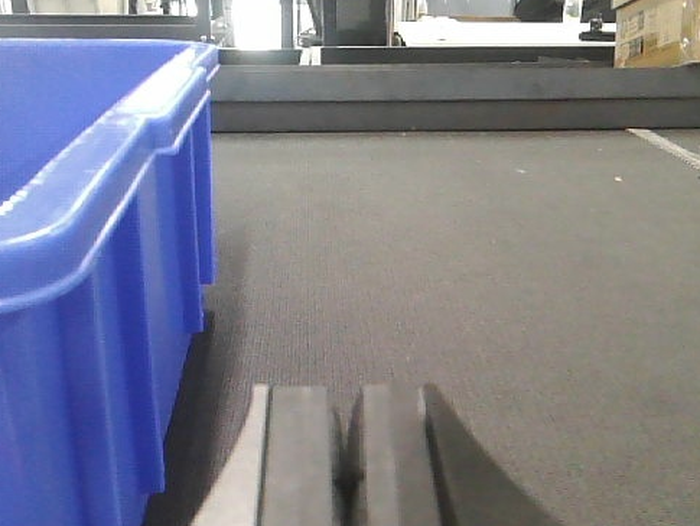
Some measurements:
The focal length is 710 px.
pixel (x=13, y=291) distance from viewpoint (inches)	6
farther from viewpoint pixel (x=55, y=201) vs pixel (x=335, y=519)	pixel (x=55, y=201)
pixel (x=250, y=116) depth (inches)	36
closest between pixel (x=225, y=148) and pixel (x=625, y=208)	pixel (x=625, y=208)
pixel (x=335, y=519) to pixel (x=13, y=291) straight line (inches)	4
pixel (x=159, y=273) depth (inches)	12
